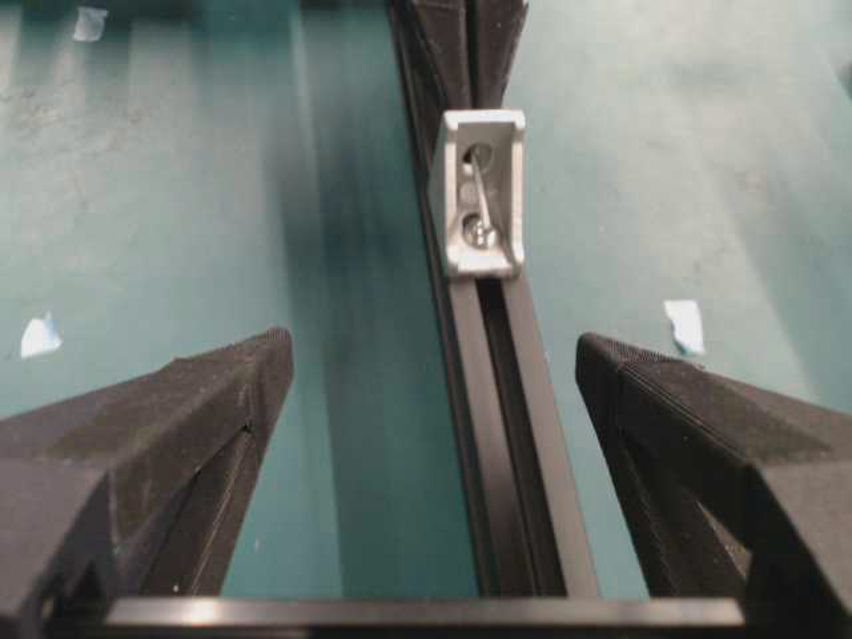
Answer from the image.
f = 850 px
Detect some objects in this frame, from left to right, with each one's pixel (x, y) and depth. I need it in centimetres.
white paper scrap: [40, 337]; 21.9 cm
white paper scrap: [91, 21]; 28.7 cm
silver metal bracket: [475, 187]; 20.7 cm
metal screw: [479, 232]; 20.5 cm
white paper scrap: [684, 316]; 25.0 cm

